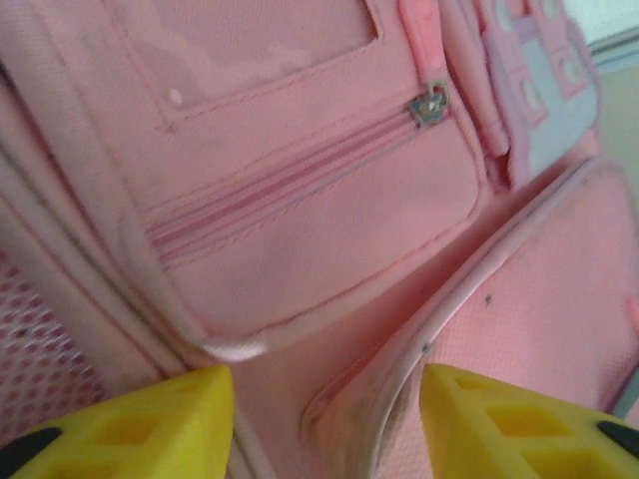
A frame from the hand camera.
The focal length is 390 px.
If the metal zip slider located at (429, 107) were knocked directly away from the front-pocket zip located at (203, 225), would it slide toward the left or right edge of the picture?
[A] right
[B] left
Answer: [A]
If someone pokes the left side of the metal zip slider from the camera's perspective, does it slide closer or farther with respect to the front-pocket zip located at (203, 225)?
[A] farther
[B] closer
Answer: [A]
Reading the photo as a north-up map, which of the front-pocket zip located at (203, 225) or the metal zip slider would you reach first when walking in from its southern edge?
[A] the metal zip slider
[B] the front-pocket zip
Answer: [B]
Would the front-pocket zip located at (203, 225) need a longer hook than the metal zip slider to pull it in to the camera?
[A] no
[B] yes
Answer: [A]
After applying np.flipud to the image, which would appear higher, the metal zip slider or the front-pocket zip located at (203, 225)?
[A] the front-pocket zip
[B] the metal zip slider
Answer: [A]
